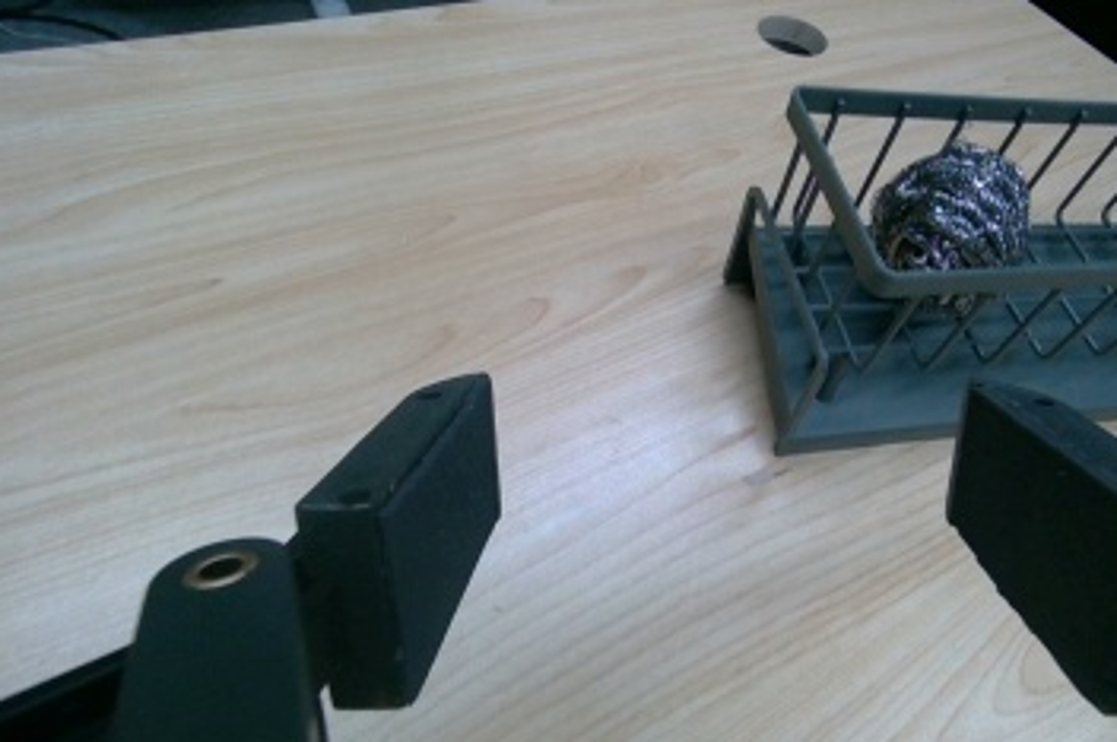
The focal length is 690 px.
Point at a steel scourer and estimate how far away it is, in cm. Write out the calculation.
Position in the image: (950, 201)
Edges: (874, 204), (1026, 204)
Span in the image = 1026 - 874 = 152 px
Actual span ≈ 5.1 cm
Distance from the camera = focal length * actual span / span in the image = 690 * 5.1 / 152 = 23.2 cm
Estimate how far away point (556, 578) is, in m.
0.234
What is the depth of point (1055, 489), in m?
0.079
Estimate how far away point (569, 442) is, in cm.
26.3
